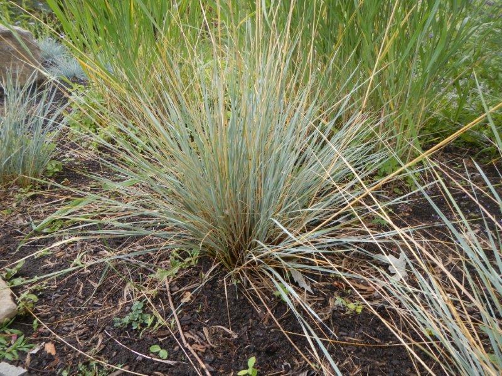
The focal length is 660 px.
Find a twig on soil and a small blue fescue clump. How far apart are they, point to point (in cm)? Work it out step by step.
Twig on soil: pixel (143, 355), depth ~ 114.7 cm
Small blue fescue clump: pixel (59, 60), depth ~ 264.9 cm
Difference in the image plane ~ 98.7 cm
Depth difference = 264.9 - 114.7 = 150.2 cm
Distance = sqrt(difference in the image plane**2 + depth difference**2) = sqrt(98.7**2 + 150.2**2) = 179.7 cm
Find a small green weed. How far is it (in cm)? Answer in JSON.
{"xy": [135, 318], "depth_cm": 120.1}
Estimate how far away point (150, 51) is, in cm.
176.8
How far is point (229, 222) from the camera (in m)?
1.251
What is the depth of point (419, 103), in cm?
151.0
